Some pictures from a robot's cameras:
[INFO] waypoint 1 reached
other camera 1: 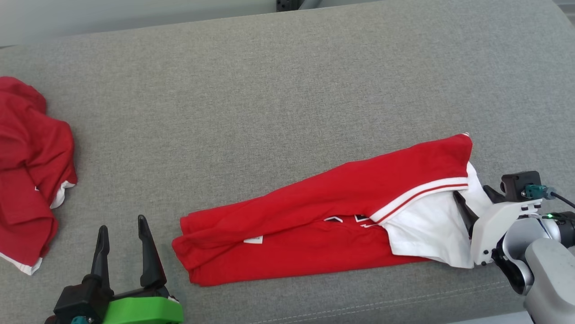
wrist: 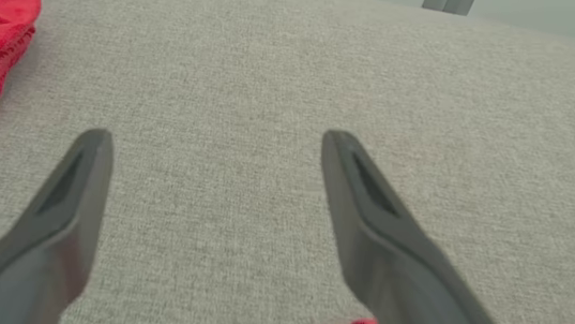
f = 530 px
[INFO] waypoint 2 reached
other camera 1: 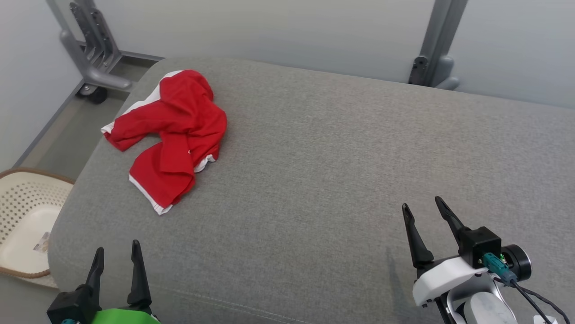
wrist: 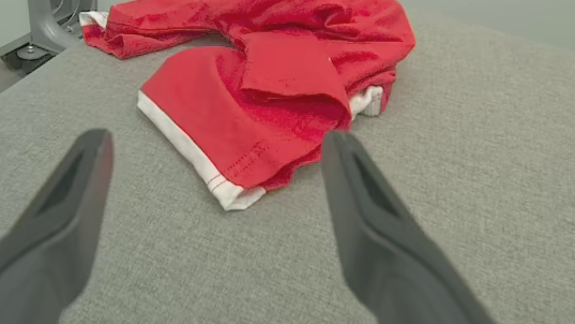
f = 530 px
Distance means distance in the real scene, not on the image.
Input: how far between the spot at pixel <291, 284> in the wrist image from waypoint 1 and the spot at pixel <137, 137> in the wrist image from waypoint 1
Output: Best guess: 9.3 cm.
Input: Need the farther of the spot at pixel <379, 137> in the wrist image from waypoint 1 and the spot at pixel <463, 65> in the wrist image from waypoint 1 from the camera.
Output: The spot at pixel <463, 65> in the wrist image from waypoint 1, I'd say.
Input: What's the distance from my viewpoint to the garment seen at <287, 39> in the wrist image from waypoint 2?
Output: Roughly 31.1 cm.
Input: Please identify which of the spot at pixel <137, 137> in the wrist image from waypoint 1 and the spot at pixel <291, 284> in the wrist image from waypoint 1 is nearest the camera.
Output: The spot at pixel <291, 284> in the wrist image from waypoint 1 is nearer the lens.
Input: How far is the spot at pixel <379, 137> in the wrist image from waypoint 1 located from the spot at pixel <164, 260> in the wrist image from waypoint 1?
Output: Looks like 12.8 cm.
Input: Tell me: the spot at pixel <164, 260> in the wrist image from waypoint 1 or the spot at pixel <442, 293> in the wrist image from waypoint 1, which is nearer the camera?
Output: The nearer one is the spot at pixel <442, 293> in the wrist image from waypoint 1.
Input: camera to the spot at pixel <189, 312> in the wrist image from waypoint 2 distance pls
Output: 21.2 cm, roughly.
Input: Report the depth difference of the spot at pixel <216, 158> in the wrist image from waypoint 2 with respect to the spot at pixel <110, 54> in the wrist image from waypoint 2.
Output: My estimate is -9.0 cm.
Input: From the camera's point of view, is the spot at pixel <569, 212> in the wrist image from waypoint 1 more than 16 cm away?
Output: Yes.
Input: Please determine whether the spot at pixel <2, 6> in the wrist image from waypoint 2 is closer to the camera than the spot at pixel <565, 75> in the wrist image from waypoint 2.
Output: No.
